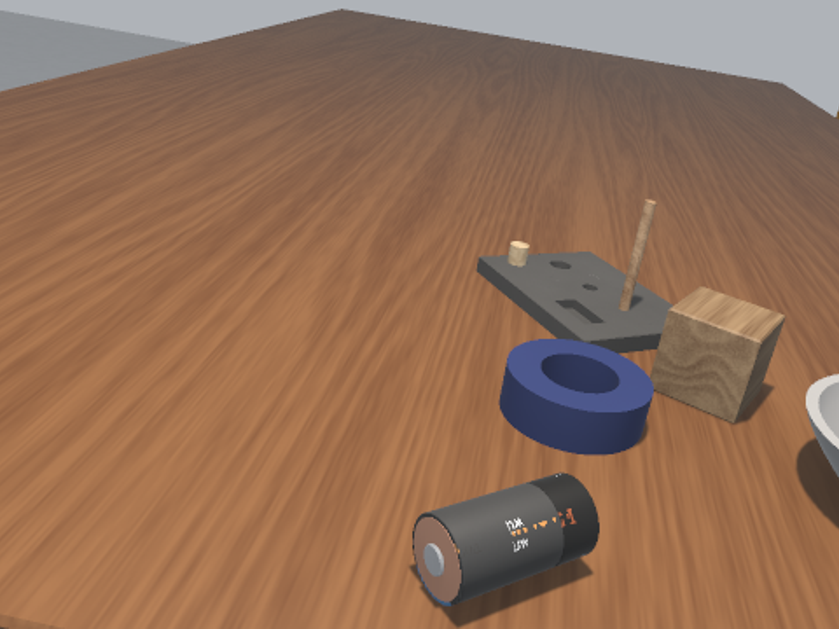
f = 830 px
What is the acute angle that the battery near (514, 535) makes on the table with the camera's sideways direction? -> 31 deg
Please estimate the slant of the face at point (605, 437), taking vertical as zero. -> 0 deg
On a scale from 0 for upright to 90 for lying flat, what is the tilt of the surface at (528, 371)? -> 90 deg
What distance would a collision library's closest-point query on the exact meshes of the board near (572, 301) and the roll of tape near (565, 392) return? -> 0.023 m
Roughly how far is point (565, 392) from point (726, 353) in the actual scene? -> 0.077 m
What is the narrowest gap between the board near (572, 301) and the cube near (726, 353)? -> 0.012 m
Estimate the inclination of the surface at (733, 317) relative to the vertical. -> 90 deg
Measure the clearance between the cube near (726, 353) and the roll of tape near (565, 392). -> 0.019 m
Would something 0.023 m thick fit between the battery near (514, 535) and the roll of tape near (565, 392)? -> yep
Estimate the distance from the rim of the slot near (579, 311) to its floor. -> 0.005 m
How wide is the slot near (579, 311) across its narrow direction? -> 0.013 m
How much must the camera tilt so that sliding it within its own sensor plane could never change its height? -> 65 deg
